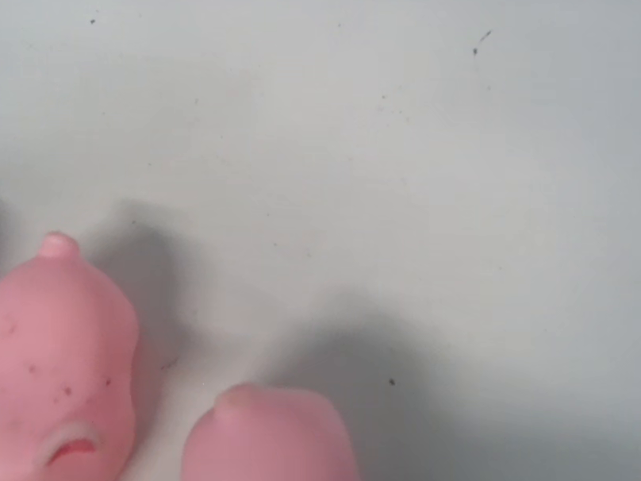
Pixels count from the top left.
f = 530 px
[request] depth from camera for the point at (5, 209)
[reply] Approximately 128mm
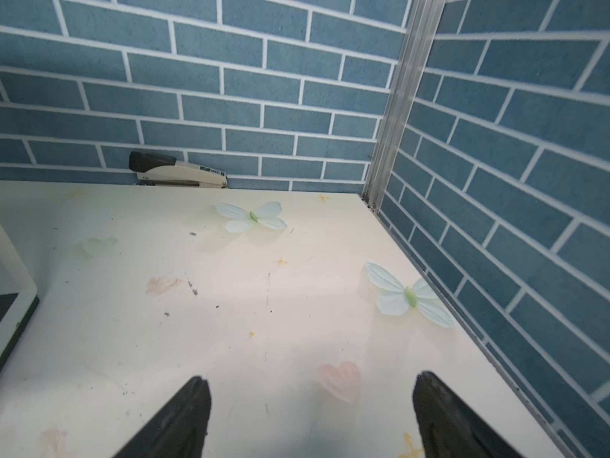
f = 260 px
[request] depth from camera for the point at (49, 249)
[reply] Approximately 278mm
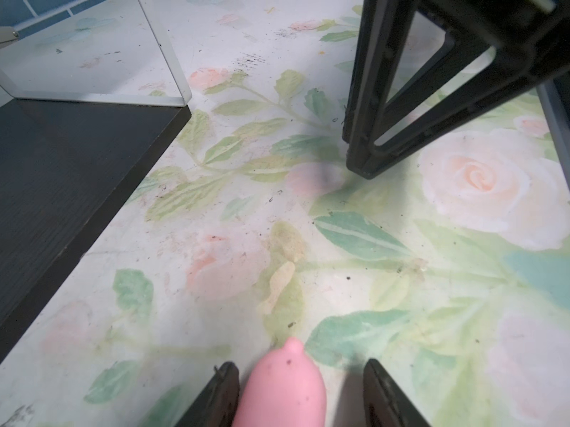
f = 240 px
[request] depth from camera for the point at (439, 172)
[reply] Approximately 148mm
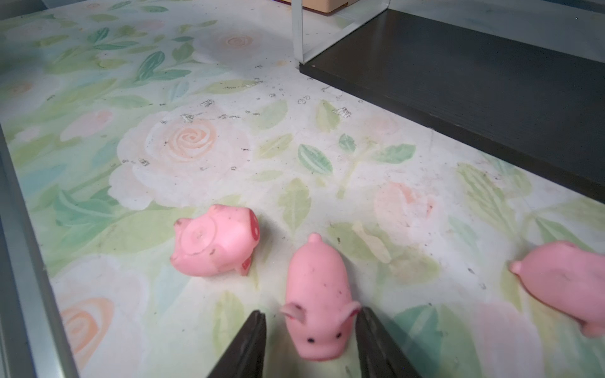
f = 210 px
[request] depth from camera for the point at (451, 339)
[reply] Approximately 103mm
